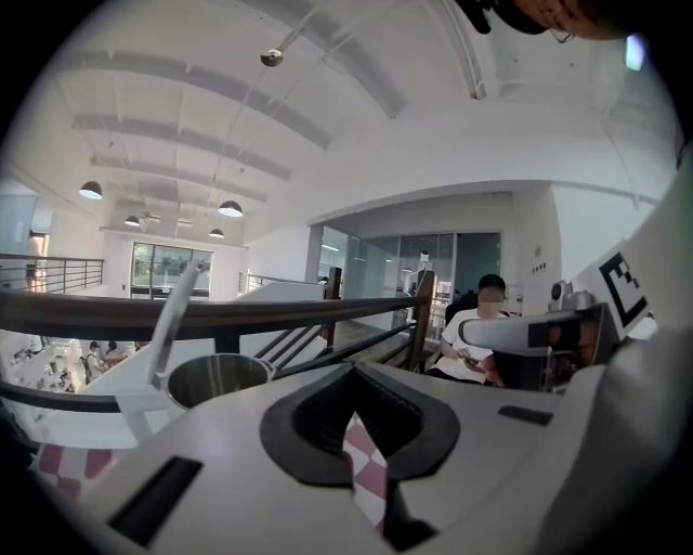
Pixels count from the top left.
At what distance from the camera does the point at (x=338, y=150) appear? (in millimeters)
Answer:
2432 mm
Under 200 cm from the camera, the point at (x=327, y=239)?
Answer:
No
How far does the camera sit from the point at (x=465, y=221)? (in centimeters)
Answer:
262.2 cm
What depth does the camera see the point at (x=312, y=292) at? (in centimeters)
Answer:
232.8 cm
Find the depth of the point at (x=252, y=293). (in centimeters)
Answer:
166.5 cm
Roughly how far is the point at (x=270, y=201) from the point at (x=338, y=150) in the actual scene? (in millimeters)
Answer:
2881 mm
